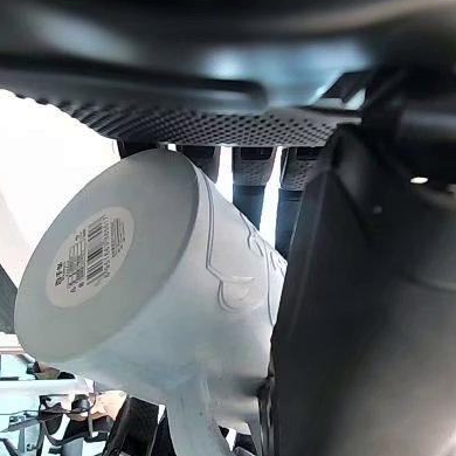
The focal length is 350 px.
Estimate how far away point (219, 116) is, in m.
0.081
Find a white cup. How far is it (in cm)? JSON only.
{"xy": [150, 289], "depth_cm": 8.1}
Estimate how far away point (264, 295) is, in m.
0.102
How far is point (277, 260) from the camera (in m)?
0.113
